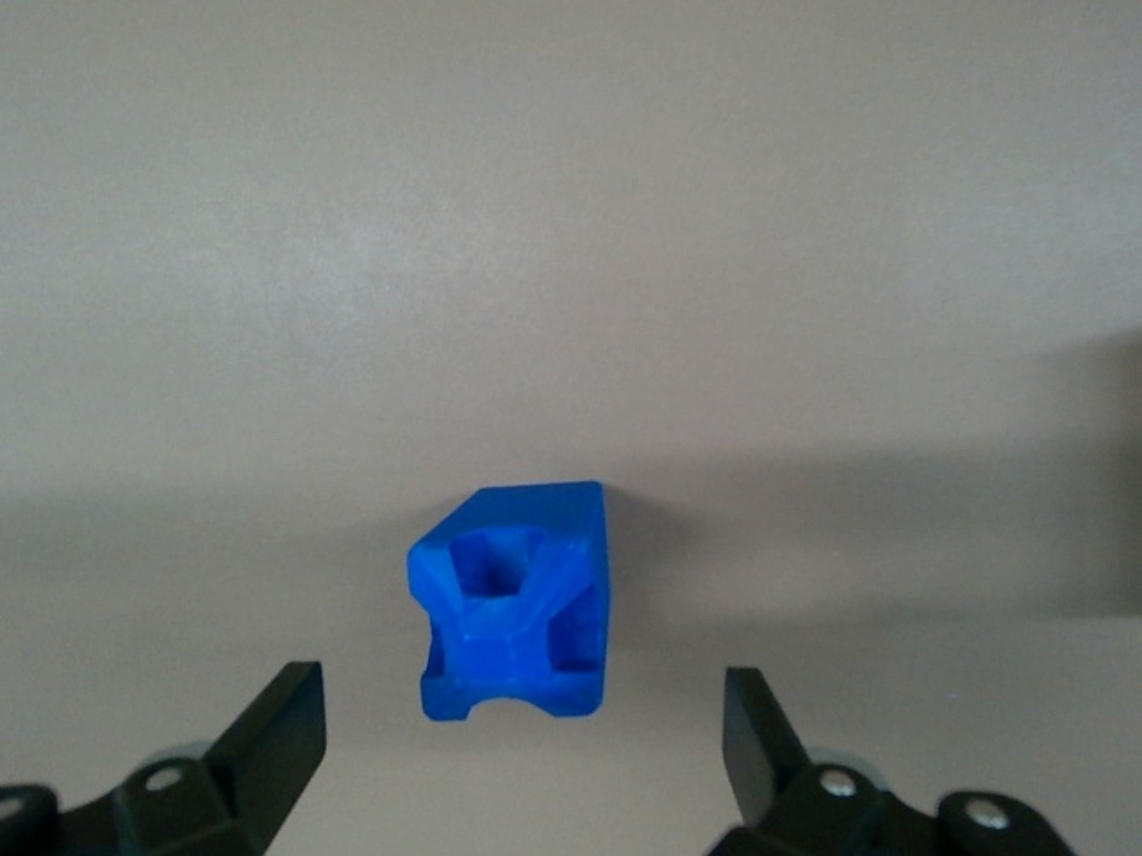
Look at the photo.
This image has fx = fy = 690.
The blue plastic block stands 9.1 centimetres high.
